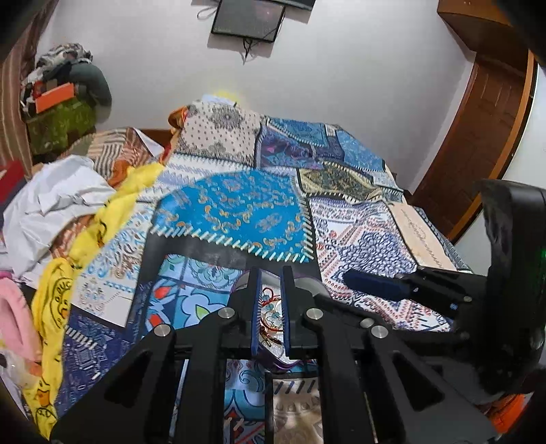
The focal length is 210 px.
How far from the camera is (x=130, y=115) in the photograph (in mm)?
1143

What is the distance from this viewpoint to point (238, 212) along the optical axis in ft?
0.994

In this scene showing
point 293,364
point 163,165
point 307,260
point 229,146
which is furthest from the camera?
point 229,146

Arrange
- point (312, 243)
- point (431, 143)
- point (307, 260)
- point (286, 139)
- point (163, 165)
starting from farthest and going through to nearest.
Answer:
point (431, 143)
point (286, 139)
point (163, 165)
point (312, 243)
point (307, 260)

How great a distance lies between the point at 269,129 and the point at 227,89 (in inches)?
34.48

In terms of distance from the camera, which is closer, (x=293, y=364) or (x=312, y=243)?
(x=293, y=364)

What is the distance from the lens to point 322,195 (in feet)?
1.288

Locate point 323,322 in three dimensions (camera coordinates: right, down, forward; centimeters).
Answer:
(1.9, 3.9, 7.2)

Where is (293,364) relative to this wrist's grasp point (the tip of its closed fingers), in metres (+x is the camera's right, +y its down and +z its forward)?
(0.017, 0.085, 0.013)

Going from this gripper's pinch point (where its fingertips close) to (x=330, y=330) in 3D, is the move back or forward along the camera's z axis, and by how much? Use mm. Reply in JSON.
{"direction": "back", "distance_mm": 64}

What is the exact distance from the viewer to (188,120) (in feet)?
1.722

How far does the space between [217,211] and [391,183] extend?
0.672 m

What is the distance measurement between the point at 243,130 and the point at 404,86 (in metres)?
1.625

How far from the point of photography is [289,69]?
1.154 m

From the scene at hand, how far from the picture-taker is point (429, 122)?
1.491 metres

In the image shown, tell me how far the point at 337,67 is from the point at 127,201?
1.531m

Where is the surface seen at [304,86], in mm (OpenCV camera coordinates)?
(217, -944, 1252)

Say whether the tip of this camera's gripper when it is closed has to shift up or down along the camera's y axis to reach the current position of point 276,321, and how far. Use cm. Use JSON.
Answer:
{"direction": "down", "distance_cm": 6.0}

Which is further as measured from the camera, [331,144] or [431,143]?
[431,143]

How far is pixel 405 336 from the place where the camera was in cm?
8.0

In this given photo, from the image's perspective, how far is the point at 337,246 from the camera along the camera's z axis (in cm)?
31.1

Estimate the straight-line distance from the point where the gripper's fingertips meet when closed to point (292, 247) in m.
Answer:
0.159

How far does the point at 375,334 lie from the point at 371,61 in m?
1.766

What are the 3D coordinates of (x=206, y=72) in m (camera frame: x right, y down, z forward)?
(-0.445, -0.978, 1.083)

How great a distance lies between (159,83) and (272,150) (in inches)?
44.82

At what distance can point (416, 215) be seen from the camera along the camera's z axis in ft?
1.478
